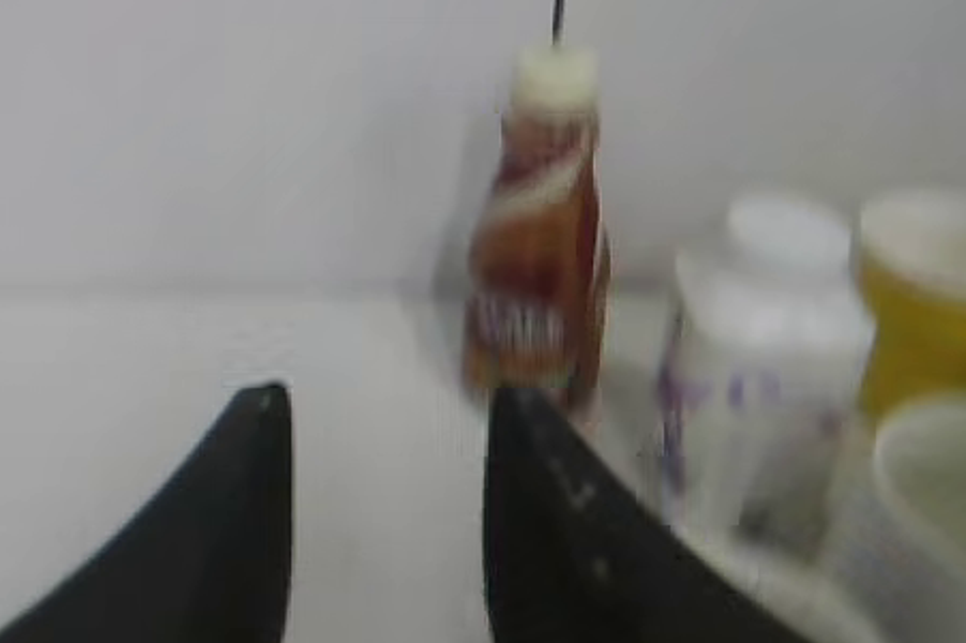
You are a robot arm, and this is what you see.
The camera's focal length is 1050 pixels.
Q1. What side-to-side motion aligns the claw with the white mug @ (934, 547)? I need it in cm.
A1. 14.3 centimeters right.

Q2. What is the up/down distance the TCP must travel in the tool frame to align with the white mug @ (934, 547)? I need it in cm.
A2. 11.1 centimeters down.

